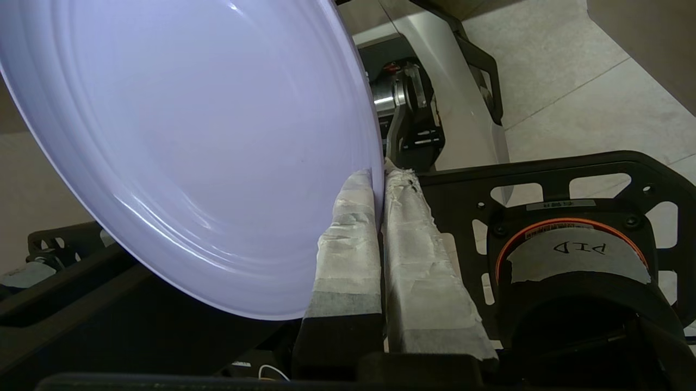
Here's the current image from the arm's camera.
How much distance separates the camera from the surface at (648,39)?
about 461 millimeters
Distance of the surface at (553,137) from the lens?
about 1089 millimeters
Give me the depth of the surface at (608,59).
about 932 millimeters
the depth at the surface at (496,51)?
about 995 millimeters
So is the surface at (582,119) further from the camera than 700 millimeters, would you say?
yes
distance camera the surface at (552,68)
about 983 millimeters
Work out how far the surface at (550,104) is from the camera's viewpoint.
about 1038 millimeters
